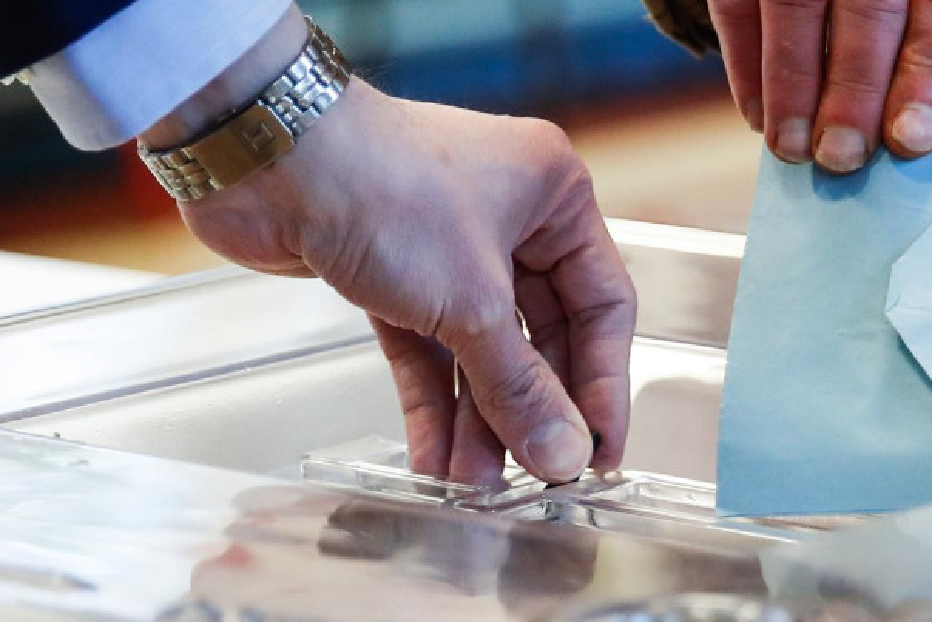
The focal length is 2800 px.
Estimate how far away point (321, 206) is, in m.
0.796
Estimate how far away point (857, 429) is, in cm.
79.6
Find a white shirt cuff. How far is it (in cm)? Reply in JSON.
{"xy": [164, 43], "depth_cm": 76.1}
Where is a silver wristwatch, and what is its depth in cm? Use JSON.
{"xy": [255, 125], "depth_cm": 78.1}
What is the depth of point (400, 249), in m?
0.810
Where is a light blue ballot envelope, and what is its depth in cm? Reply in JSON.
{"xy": [894, 326], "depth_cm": 80.3}
